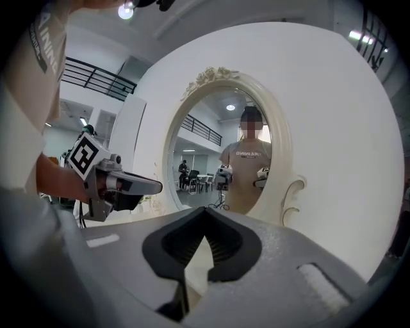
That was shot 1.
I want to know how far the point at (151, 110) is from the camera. 76.7 centimeters from the camera.
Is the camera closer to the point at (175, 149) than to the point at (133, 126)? Yes
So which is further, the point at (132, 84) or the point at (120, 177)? The point at (132, 84) is the farther one.
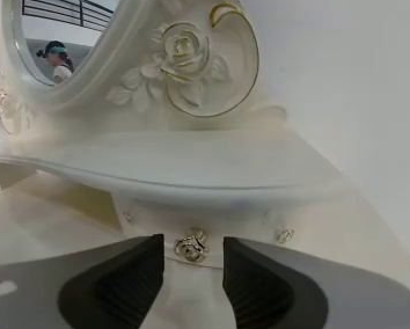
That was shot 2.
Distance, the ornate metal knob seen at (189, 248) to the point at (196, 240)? That's roughly 1.1 centimeters.
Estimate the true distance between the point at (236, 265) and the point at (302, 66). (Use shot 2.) I'd say 24.8 centimeters.
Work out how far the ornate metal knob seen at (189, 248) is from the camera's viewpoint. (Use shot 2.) Maybe 13.4 centimeters.
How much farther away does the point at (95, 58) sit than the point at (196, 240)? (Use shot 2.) It's 6.3 centimeters deeper.
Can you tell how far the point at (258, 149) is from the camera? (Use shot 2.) It's about 14.7 centimeters away.
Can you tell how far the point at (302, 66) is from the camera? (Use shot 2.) Looks like 20.3 centimeters.
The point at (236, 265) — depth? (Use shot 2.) It's roughly 8.6 centimeters from the lens.
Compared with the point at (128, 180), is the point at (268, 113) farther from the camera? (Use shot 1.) Yes
